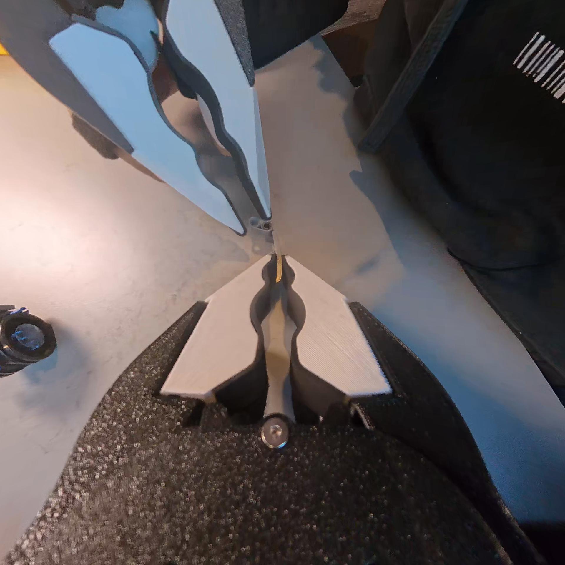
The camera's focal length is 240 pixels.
depth from camera for the spot at pixel (89, 279)
Maybe 0.164 m.
How far is the spot at pixel (165, 315) beyond the spot at pixel (249, 458) as seen from the camera?
0.108 m, approximately.
Depth-wise, which is further back, the spot at pixel (505, 397) or the spot at pixel (475, 130)?
It would be the spot at pixel (505, 397).
Could you figure out which of the spot at pixel (108, 274) and the spot at pixel (259, 363) is farther away?
The spot at pixel (108, 274) is further.
